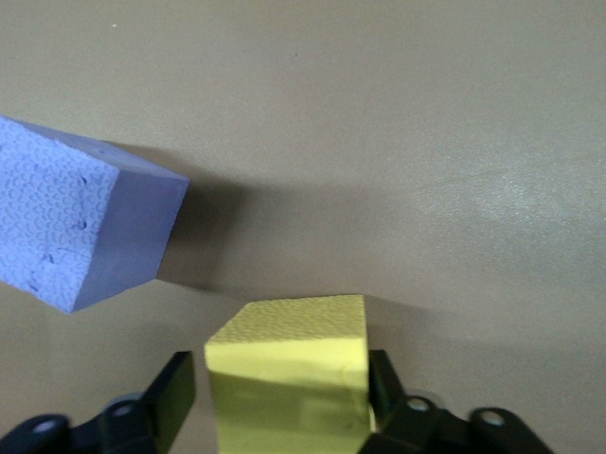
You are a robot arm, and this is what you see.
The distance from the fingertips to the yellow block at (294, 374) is 4 cm.
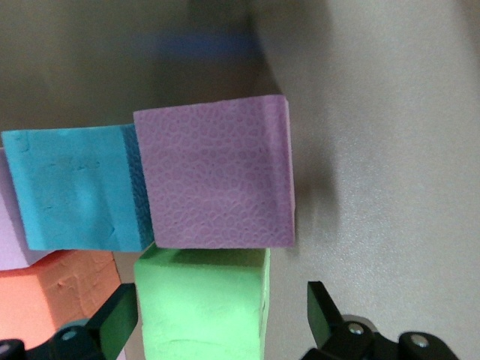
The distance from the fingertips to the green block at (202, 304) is 3 cm.
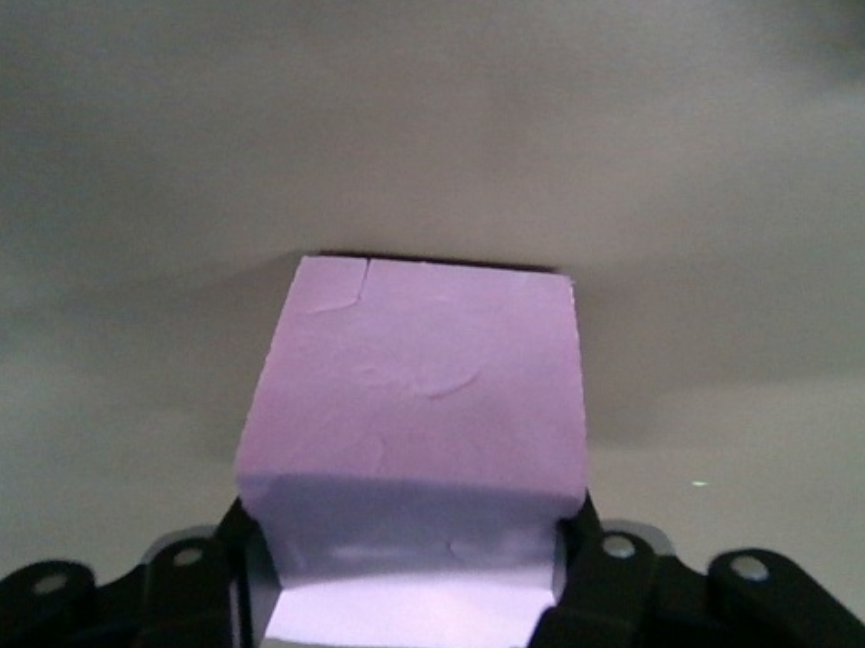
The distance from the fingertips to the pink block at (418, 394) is 5 cm.
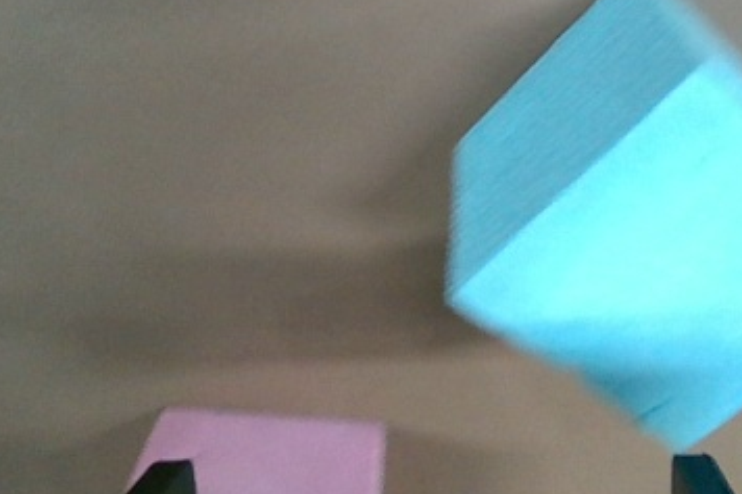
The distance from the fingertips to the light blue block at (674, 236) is 7 cm.
